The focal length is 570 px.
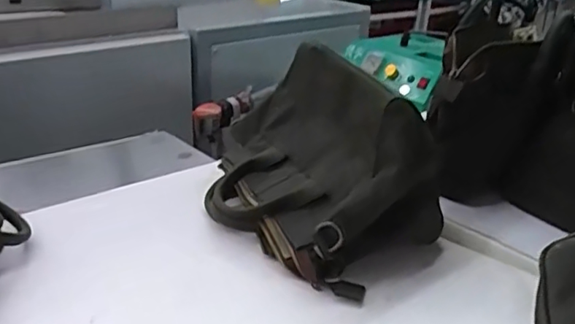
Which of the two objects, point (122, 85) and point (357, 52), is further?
point (357, 52)

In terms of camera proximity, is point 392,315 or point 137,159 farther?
point 137,159

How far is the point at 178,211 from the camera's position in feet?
2.249

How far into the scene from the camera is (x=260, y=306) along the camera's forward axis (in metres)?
0.520

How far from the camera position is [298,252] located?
59.1 cm

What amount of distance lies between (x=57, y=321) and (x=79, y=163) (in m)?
0.430

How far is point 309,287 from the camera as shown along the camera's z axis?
57.9 cm

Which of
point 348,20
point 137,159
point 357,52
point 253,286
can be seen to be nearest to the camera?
point 253,286

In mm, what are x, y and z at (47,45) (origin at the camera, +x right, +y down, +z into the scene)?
(-480, -233, 1148)

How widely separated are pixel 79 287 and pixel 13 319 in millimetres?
62

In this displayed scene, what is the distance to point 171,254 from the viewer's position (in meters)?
0.598

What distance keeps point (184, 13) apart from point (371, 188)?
136.6 centimetres

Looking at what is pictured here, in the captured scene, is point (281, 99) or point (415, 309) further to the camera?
point (281, 99)

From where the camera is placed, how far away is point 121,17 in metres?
1.277

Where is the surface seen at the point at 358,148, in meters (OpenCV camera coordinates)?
(0.077, -0.015, 0.624)

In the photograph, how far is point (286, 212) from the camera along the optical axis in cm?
63.7

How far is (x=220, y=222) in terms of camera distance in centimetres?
67.1

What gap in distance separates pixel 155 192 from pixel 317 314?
0.308 meters

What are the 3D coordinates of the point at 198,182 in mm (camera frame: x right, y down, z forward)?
(-121, 27, 784)

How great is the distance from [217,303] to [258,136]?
0.309m

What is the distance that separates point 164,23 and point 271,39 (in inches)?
13.34

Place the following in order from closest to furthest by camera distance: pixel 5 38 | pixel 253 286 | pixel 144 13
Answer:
pixel 253 286
pixel 5 38
pixel 144 13

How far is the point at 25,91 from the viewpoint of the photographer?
1.096 metres
